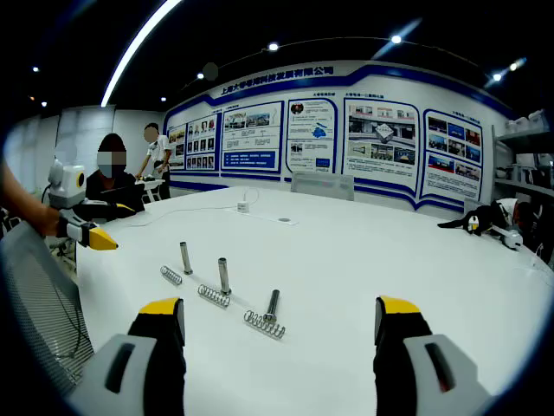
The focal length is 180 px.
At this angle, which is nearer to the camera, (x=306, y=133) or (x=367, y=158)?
(x=367, y=158)

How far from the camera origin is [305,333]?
0.599 feet

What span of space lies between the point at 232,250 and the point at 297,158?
2.158 m

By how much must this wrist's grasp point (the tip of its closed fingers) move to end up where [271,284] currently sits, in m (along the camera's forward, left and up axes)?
(0.151, 0.018, -0.050)

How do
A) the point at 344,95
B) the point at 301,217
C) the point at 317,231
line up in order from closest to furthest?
the point at 317,231 < the point at 301,217 < the point at 344,95

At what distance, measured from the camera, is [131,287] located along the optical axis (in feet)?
0.680

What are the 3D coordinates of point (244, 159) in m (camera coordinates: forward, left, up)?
(2.756, 0.563, 0.863)

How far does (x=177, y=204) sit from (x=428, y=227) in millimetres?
1122

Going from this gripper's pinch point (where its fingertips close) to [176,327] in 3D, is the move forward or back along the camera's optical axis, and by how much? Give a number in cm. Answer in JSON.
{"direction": "back", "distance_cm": 3.0}

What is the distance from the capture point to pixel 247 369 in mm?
129

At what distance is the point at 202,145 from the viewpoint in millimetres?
3145

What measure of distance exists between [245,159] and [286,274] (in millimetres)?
2677

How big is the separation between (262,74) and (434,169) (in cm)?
276.7

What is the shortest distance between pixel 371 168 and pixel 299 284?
2.060m

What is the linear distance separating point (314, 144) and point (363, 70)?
4.163 feet

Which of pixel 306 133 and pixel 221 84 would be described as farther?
pixel 221 84

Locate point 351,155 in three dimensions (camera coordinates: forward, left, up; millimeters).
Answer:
(1999, -864, 710)

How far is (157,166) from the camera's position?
87.44 inches

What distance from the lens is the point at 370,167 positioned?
1.923 metres

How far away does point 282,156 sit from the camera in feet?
7.990

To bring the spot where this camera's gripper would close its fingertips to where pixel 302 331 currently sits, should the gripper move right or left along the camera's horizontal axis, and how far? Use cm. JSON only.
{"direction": "right", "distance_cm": 2.3}

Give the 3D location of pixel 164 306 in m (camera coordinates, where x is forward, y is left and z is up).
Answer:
(0.111, 0.094, -0.074)

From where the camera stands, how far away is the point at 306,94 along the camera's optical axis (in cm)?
204.6

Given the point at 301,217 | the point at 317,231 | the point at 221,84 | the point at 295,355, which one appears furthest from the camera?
the point at 221,84

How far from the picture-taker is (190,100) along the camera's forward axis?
3143 mm

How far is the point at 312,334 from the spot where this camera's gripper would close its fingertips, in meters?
0.103
